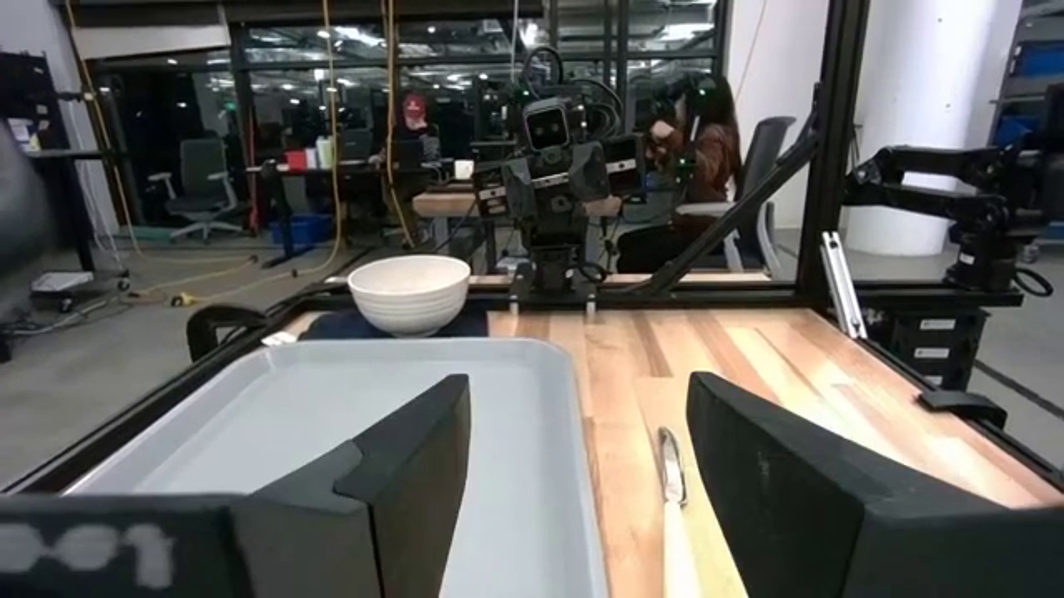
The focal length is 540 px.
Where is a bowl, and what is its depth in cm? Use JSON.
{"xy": [419, 306], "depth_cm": 62.0}
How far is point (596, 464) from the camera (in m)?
0.419
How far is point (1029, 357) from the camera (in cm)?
245.5
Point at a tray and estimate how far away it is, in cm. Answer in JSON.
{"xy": [305, 392], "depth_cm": 53.9}
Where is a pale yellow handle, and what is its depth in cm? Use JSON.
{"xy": [682, 573], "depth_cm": 29.9}
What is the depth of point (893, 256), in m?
4.112
